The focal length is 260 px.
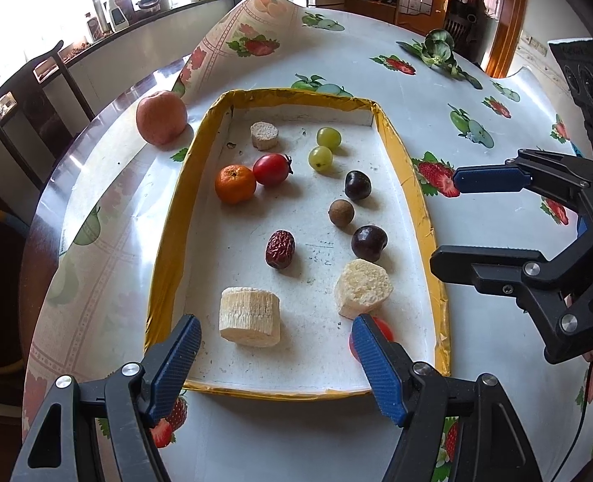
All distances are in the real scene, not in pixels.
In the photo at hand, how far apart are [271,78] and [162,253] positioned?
320 mm

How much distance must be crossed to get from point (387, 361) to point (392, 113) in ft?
1.11

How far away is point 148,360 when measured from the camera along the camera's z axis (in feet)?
0.23

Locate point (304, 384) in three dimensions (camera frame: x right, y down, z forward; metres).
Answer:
(0.007, 0.094, 0.148)

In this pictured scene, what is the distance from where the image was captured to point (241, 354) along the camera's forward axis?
15.8cm

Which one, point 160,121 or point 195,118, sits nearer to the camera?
point 160,121

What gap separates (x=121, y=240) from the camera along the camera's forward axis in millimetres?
206

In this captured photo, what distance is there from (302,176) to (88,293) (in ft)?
0.75

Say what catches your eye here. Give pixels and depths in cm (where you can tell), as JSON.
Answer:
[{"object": "pale cut chunk", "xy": [249, 317], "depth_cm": 13.9}, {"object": "cherry tomato", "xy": [384, 331]}, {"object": "jujube", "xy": [279, 249], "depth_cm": 18.2}, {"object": "yellow-rimmed tray", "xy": [169, 227], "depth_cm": 15.9}, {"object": "tangerine", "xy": [235, 184], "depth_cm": 20.2}]

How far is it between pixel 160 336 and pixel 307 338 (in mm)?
97

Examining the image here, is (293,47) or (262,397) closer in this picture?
(262,397)

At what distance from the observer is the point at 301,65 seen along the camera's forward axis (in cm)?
34.3

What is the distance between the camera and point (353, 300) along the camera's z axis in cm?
14.7

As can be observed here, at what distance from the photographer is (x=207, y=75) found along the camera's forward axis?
329 millimetres

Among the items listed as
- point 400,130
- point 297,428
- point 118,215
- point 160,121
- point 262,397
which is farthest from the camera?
point 400,130

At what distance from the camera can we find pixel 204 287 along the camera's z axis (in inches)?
7.17

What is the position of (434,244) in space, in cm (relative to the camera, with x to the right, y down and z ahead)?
(10.0, 0.1, 16.6)

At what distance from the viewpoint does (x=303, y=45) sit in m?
0.36
